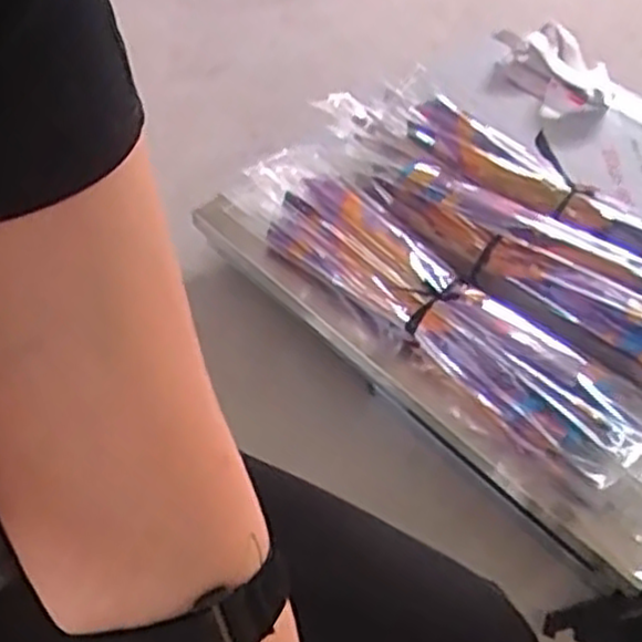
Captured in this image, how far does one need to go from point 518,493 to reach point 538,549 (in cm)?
11.0

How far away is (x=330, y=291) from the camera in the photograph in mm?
1140

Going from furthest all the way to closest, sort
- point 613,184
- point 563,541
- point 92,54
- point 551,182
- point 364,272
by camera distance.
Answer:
point 613,184, point 551,182, point 364,272, point 563,541, point 92,54

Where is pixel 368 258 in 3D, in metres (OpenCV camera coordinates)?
(0.063, -0.084, 1.102)

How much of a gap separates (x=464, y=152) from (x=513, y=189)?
0.305 ft

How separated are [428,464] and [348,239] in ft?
1.115

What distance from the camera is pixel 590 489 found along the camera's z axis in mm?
976

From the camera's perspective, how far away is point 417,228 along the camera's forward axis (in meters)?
1.187

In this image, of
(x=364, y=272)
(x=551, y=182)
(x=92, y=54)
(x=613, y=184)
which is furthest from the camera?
(x=613, y=184)

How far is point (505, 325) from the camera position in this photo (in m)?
1.062

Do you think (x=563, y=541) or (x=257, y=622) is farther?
(x=563, y=541)

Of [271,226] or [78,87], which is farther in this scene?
[271,226]

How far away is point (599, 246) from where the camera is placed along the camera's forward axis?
1.105 m

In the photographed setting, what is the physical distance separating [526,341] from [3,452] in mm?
868

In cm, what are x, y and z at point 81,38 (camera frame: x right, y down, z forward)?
(-7.4, -8.7, 25.0)

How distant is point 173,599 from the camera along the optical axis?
284 millimetres

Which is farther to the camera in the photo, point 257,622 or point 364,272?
point 364,272

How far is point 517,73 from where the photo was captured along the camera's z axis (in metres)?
1.509

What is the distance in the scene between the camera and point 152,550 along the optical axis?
0.892ft

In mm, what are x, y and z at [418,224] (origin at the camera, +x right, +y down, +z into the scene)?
(140, -139, 1181)

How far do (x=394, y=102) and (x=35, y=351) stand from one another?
1106 millimetres

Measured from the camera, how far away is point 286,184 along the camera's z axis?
46.17 inches

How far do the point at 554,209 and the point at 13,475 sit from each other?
1034mm
